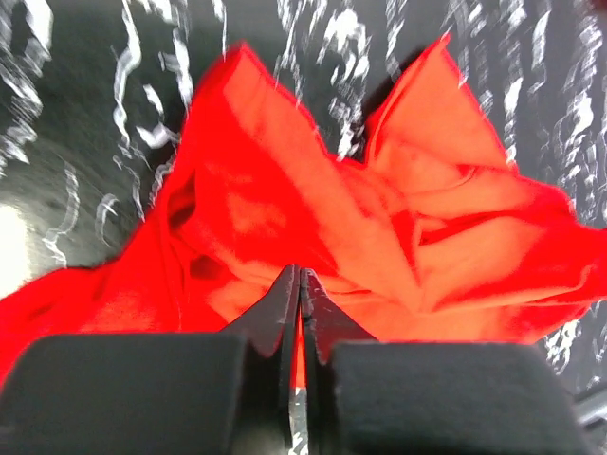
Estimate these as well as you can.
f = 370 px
How far from the camera would you say the surface at <266, 250> is? Approx. 21.6 centimetres
Which one is closer to the lens, the surface at <475, 116> or the surface at <564, 353>, in this image? The surface at <475, 116>
Work out how far the surface at <564, 353> is from the surface at <475, 292>. Approx. 24.4 centimetres
which is nearer, the surface at <389, 223> or the surface at <475, 292> The surface at <389, 223>
